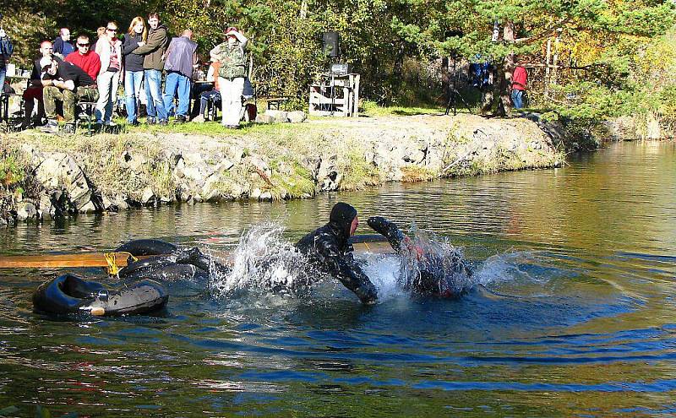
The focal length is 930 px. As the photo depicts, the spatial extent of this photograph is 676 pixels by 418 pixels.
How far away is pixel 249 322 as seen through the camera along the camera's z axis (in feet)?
32.0

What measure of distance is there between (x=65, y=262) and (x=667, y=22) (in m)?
21.4

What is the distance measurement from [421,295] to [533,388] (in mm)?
3389

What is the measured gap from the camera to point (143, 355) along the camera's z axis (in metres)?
8.41

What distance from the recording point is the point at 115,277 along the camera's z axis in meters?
11.6

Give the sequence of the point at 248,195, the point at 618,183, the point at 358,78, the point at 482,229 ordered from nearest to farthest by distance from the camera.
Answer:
the point at 482,229, the point at 248,195, the point at 618,183, the point at 358,78

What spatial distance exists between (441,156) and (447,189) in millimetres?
3032

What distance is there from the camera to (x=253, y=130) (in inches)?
824

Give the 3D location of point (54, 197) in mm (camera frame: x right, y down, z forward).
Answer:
(-4933, -206, 16141)

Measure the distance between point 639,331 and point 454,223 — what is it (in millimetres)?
7108

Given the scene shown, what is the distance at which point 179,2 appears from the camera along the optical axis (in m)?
31.4

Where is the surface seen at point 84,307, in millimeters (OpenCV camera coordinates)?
(-2639, 1031, 9672)

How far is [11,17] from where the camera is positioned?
28734 millimetres

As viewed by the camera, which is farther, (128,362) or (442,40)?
(442,40)

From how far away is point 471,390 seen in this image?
753cm

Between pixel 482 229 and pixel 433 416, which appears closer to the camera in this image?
pixel 433 416

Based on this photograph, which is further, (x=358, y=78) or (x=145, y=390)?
(x=358, y=78)

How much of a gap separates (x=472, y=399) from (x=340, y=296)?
12.5 ft

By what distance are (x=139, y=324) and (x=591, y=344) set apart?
14.8 feet

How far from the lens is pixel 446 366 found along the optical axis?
8.21 m

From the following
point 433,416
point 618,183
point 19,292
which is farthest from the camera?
point 618,183

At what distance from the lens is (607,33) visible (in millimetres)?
29000

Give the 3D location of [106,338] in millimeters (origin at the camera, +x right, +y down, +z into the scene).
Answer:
(-2238, 1252, 8984)
